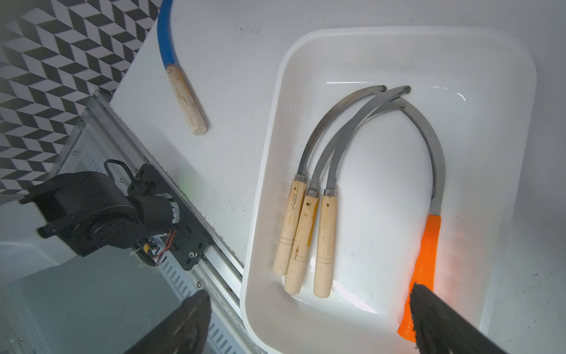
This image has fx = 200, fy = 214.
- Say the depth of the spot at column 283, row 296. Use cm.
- Its depth is about 27.6 cm.
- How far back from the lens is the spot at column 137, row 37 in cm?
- I'd say 39.9 cm.
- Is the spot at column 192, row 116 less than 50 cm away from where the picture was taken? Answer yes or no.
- Yes.
